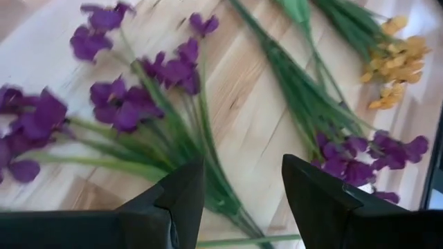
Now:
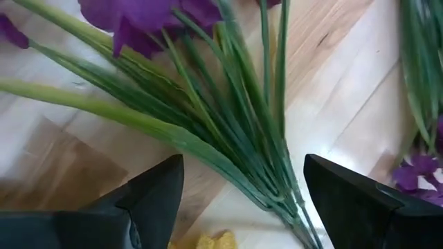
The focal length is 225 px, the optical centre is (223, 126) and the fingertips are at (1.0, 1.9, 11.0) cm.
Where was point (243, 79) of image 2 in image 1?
[186, 136]
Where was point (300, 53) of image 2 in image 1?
[220, 114]
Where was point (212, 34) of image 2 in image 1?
[163, 116]
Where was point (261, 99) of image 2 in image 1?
[199, 144]
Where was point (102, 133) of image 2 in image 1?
[108, 179]
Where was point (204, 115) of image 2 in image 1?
[164, 158]
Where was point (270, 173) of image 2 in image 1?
[212, 187]
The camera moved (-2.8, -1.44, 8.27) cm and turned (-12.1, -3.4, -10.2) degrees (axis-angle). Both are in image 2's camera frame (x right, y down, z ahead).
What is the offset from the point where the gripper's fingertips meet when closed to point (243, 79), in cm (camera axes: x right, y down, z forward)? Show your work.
In image 1: (186, 136)
Lens distortion: small
With the camera's turn undone = (186, 136) rotated by (12.1, 3.4, 10.2) degrees = (202, 83)
Shift in x = 202 − 243 = -41 px
Pixels from centre = 202 − 223 = -21 px
Depth = (focal length × move right − pixels from centre × move ahead) ÷ shift = (225 × (-2.8) − (-21) × 8.27) ÷ (-41) = (-630 − (-173.67)) ÷ (-41) = -456.33 ÷ (-41) = 11.1 cm
Right of the camera = (x − centre x) × depth ÷ focal length = (243 − 223) × 11.1 ÷ 225 = 1.0 cm
Down from the camera = (y − centre y) × depth ÷ focal length = (79 − 126) × 11.1 ÷ 225 = -2.3 cm
From the fingertips = (right, down, depth) − fingertips = (1.0, -2.3, 11.1) − (1.0, 1.9, 11.0) = (0.0, -4.2, 0.1) cm
Between the fingers? no
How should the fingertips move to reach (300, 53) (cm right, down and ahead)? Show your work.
In image 1: (220, 114)
Lens distortion: small
With the camera's turn undone = (220, 114) rotated by (12.1, 3.4, 10.2) degrees = (240, 66)
Shift in x = 240 − 300 = -60 px
Pixels from centre = 240 − 223 = 17 px
Depth = (focal length × move right − pixels from centre × move ahead) ÷ shift = (225 × (-2.8) − 17 × 8.27) ÷ (-60) = (-630 − 140.59) ÷ (-60) = -770.59 ÷ (-60) = 12.8 cm
Right of the camera = (x − centre x) × depth ÷ focal length = (300 − 223) × 12.8 ÷ 225 = 4.4 cm
Down from the camera = (y − centre y) × depth ÷ focal length = (53 − 126) × 12.8 ÷ 225 = -4.2 cm
From the fingertips = (right, down, depth) − fingertips = (4.4, -4.2, 12.8) − (1.0, 1.9, 11.0) = (3.4, -6.1, 1.8) cm
Between the fingers? no
